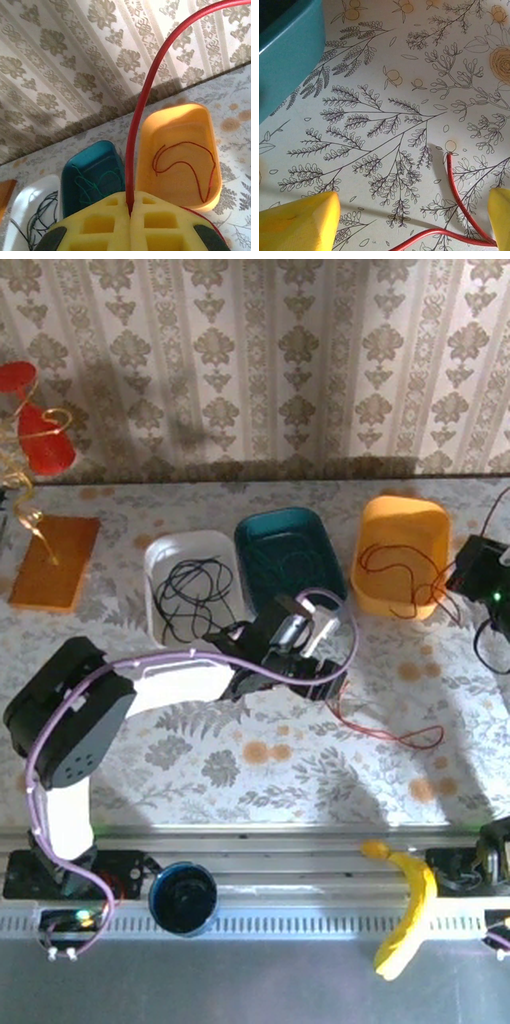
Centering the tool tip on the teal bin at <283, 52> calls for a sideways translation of 57 mm left.
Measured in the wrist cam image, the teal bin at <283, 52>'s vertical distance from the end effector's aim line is 62 mm up.
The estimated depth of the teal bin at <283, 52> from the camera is 88 mm.
